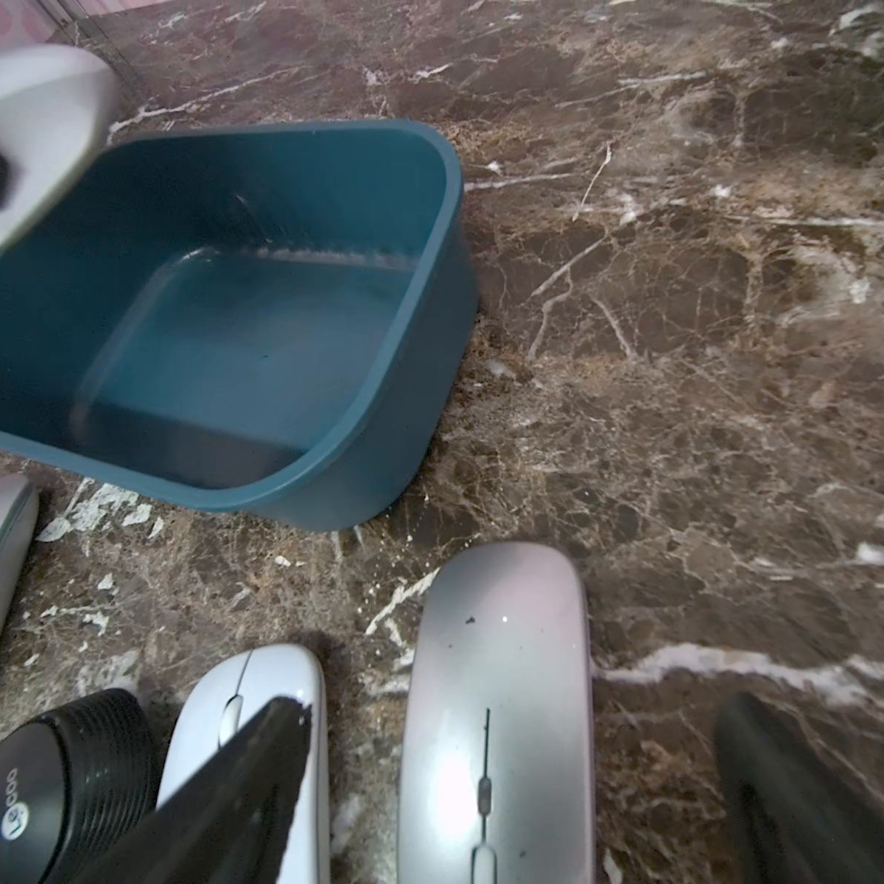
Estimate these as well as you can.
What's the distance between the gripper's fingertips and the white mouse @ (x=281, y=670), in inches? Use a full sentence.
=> The straight-line distance between the gripper tips and the white mouse @ (x=281, y=670) is 4 inches.
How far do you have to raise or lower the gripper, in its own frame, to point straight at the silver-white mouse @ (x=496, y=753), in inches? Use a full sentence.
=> The TCP, moving up or down in the gripper's own frame to center on the silver-white mouse @ (x=496, y=753), needs to go 2 inches down.
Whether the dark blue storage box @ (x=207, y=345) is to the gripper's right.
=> No
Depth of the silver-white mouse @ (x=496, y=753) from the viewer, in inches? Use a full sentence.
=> The camera sees the silver-white mouse @ (x=496, y=753) at a depth of 6 inches.
